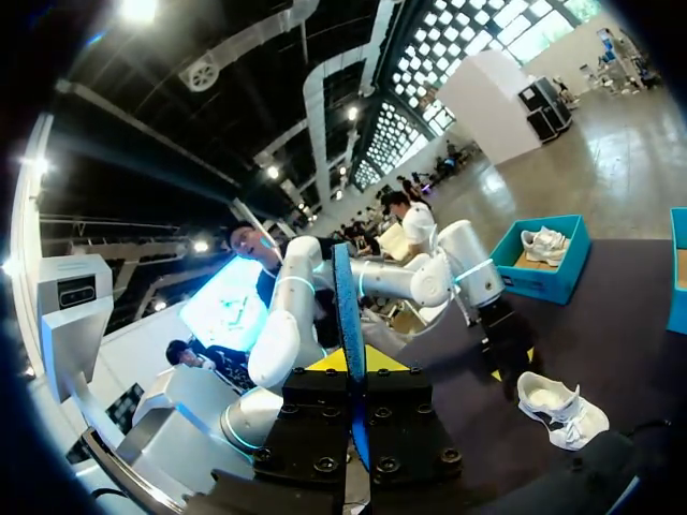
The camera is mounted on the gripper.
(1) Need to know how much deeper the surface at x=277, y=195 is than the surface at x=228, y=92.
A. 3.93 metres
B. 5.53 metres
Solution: A.
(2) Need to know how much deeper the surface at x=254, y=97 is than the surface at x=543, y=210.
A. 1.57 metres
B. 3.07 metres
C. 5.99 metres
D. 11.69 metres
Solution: A.
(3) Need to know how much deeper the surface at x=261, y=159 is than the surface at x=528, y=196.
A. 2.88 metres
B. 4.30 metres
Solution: A.
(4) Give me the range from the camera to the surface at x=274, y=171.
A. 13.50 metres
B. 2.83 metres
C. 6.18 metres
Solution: C.
